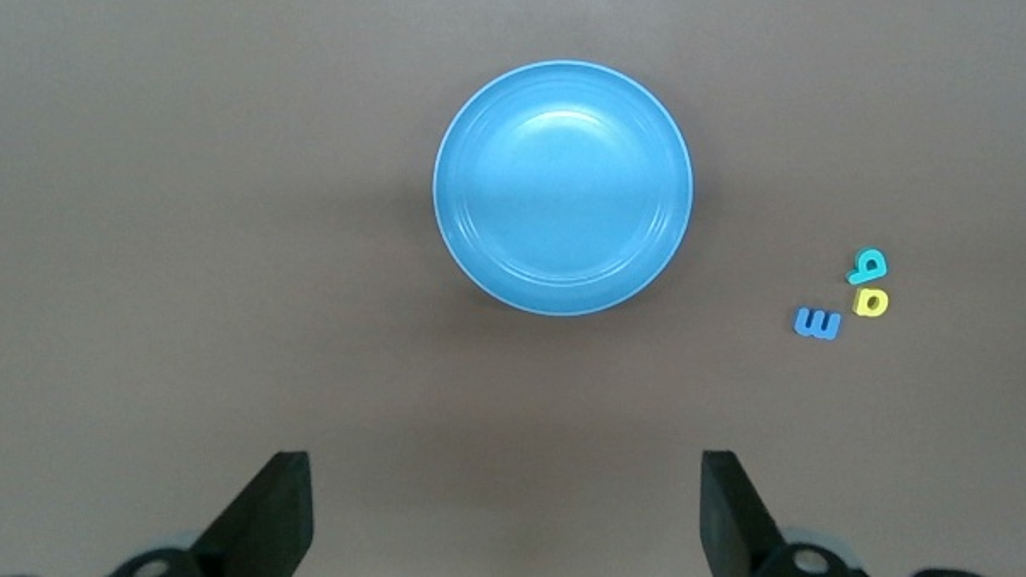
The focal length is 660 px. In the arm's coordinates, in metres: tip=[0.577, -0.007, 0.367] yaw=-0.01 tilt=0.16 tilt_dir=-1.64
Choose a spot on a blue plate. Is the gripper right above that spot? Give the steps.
Blue plate: at (564, 186)
Spot straight below the gripper: (540, 182)
Gap right in the picture ≈ 0.018 m
Gap up in the picture ≈ -0.004 m
Picture right, in the arm's axes = (cos(yaw), sin(yaw)) = (cos(-0.01), sin(-0.01)) = (1.000, -0.010)
Picture up, in the arm's axes = (-sin(yaw), cos(yaw)) = (0.010, 1.000)
Move = gap right × picture right + gap up × picture up = 0.018 × (1.000, -0.010) + (-0.004) × (0.010, 1.000) = (0.018, -0.004) m
New position = tip + move = (0.577, -0.007) + (0.018, -0.004) = (0.595, -0.011) m
Distance to move = √(0.018² + (-0.004)²) = 0.018 m
Lined up (within 0.02 m)? 0.018 < 0.02, so yes
